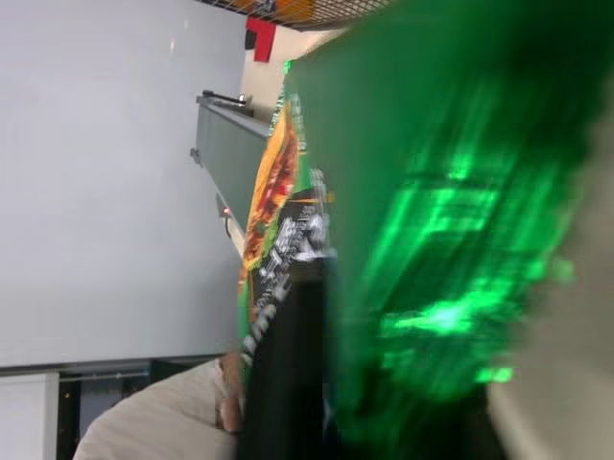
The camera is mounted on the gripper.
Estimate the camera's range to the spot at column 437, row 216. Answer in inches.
3
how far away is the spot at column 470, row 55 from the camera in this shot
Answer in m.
0.08
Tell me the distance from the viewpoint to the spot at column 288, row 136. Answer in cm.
14
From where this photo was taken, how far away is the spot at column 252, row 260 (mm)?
143
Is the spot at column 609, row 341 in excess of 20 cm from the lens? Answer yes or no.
no
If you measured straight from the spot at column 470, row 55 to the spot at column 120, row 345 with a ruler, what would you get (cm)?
111
